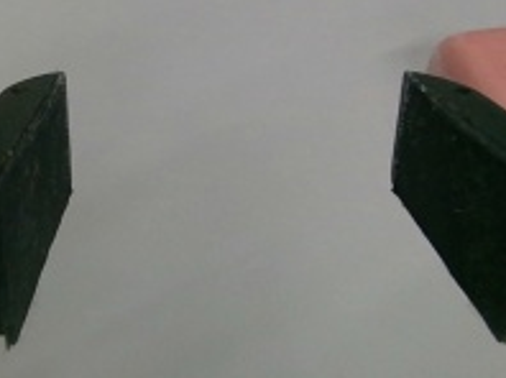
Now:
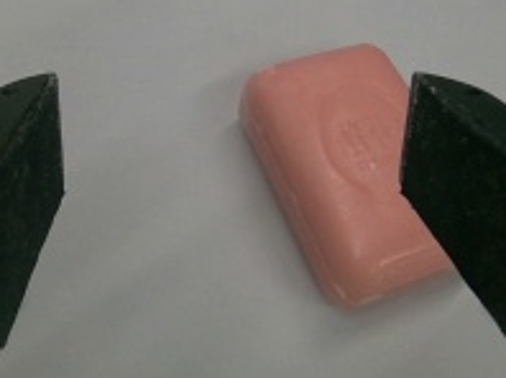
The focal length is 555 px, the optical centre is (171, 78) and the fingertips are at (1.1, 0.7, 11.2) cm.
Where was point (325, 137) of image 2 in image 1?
out of view
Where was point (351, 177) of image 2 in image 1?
out of view
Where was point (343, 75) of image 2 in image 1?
out of view
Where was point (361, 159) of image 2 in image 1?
out of view
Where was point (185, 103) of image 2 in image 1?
[374, 62]
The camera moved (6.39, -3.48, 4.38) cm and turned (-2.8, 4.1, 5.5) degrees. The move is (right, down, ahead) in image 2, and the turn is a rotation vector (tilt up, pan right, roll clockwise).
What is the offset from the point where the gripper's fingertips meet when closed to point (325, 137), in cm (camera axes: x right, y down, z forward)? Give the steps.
Same point in image 1: out of view, so can't triangulate
Estimated depth: about 16.5 cm
Right of the camera = (x - centre x) * depth / focal length = (325 - 171) * 16.5 / 555 = 4.6 cm
Down from the camera = (y - centre y) * depth / focal length = (137 - 78) * 16.5 / 555 = 1.8 cm
Offset = (right, down, depth) - fingertips = (4.6, 1.8, 16.5) - (1.1, 0.7, 11.2) = (3.5, 1.1, 5.3) cm
Between the fingers? no
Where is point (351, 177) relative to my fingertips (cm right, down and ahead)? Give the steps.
Same point in image 1: out of view, so can't triangulate
Estimated depth: about 15.7 cm
Right of the camera = (x - centre x) * depth / focal length = (351 - 171) * 15.7 / 555 = 5.1 cm
Down from the camera = (y - centre y) * depth / focal length = (177 - 78) * 15.7 / 555 = 2.8 cm
Offset = (right, down, depth) - fingertips = (5.1, 2.8, 15.7) - (1.1, 0.7, 11.2) = (4.0, 2.1, 4.5) cm
Between the fingers? no
